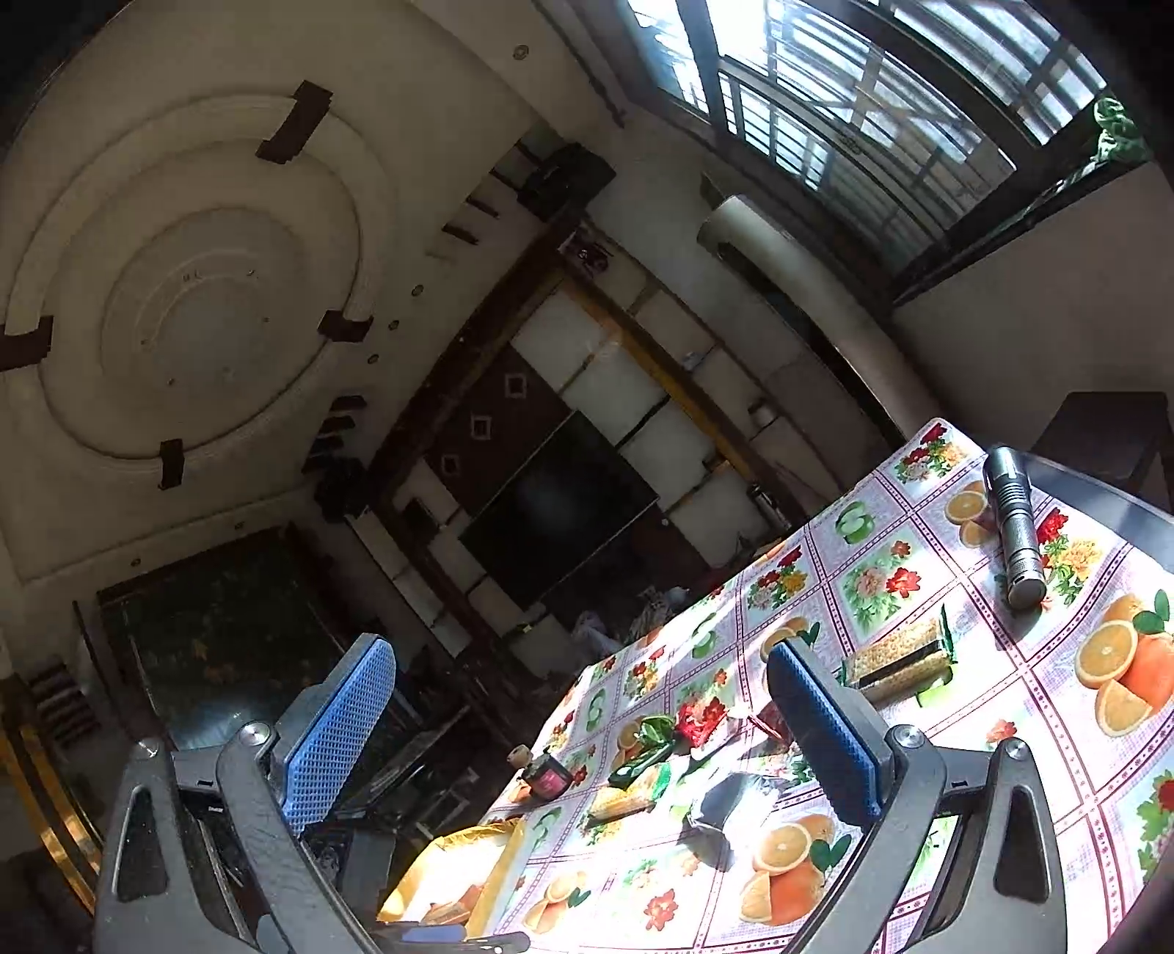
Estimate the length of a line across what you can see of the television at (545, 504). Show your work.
Actual size ≈ 72.2 cm
Endpoints: (516, 472), (592, 555)
Size in pixels = √((592 - 516)² + (555 - 472)²) = 113 px
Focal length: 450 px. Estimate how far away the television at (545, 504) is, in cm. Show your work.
Depth = focal length · actual size / size in pixels = 450 · 72.2 / 113 = 287.5 cm
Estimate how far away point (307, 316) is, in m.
2.20
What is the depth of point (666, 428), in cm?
254.0
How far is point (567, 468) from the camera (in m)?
2.77
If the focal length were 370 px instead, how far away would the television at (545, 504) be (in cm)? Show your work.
Depth = focal length · actual size / size in pixels = 370 · 72.2 / 113 = 236.4 cm
